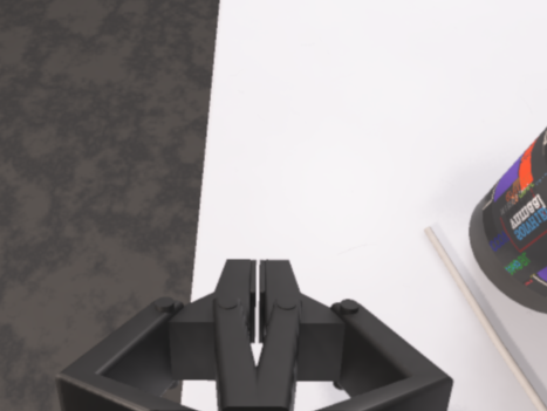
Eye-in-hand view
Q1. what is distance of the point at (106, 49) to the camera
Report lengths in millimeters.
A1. Roughly 1243 millimeters from the viewpoint.

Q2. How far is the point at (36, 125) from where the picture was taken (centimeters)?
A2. 110.5 centimeters from the camera.

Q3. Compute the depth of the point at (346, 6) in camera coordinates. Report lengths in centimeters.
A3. It's about 30.1 centimeters away.

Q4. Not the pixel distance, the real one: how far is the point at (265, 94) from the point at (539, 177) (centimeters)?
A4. Looks like 14.7 centimeters.

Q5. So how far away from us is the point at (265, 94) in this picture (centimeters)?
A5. Close to 26.0 centimeters.

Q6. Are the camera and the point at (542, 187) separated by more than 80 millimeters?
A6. Yep

